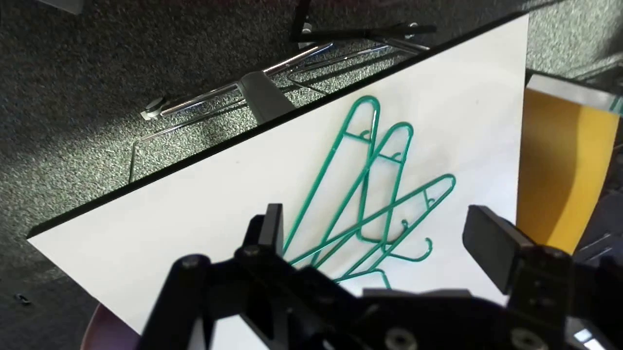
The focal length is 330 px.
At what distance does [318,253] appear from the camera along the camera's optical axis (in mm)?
571

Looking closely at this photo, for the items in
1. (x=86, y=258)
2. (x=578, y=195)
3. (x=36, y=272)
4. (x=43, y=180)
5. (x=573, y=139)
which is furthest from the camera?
(x=36, y=272)

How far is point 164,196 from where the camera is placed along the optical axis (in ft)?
1.45

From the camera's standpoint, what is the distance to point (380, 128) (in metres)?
0.50

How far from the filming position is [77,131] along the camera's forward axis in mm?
1049

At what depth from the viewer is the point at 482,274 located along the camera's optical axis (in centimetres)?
76.6

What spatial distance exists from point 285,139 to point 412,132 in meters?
0.20

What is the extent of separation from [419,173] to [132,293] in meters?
0.49

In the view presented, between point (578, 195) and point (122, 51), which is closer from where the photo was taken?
point (578, 195)

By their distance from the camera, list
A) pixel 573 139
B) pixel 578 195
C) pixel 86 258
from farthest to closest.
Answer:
1. pixel 578 195
2. pixel 573 139
3. pixel 86 258

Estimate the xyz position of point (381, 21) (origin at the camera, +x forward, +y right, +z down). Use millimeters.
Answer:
(1193, 268, -548)

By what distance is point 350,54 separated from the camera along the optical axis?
1206 millimetres

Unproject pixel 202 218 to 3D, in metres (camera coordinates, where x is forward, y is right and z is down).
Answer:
(0.475, -0.148, 0.063)

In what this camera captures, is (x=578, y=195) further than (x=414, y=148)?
Yes

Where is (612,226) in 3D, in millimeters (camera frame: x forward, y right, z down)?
(2213, 2028, 345)

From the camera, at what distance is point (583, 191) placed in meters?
0.76

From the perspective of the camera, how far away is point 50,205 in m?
1.13

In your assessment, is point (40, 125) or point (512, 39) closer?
point (512, 39)

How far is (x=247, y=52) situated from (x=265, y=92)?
38.4 centimetres

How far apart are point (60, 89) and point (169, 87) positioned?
300 millimetres

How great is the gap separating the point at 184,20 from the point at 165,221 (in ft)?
2.53

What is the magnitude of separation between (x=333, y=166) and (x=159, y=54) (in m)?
0.80

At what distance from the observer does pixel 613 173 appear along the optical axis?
2.14 meters
